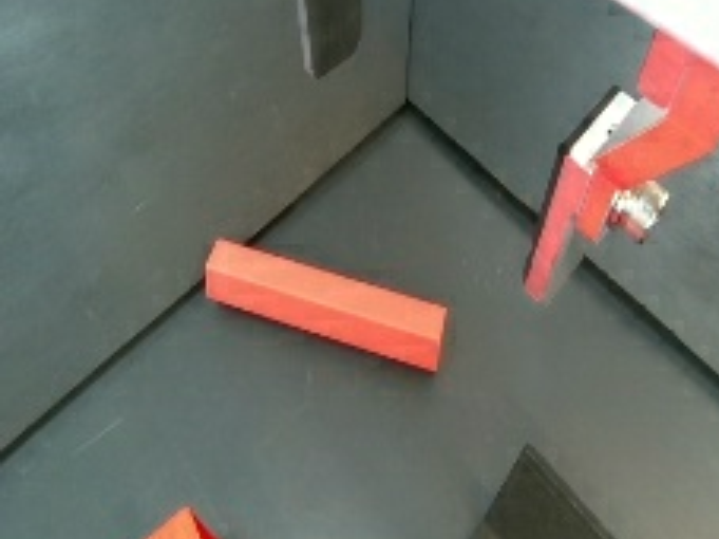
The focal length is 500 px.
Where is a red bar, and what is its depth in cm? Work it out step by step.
Location: (283, 290)
Edge pixels: (207, 265), (442, 340)
Span in pixels = √((442 - 207)² + (340 - 265)²) = 247 px
Real span ≈ 14.9 cm
Depth = focal length × real span / span in pixels = 500 × 14.9 / 247 = 30.2 cm
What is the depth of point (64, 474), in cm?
27.8
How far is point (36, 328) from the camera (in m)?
0.283
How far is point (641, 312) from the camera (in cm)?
32.6
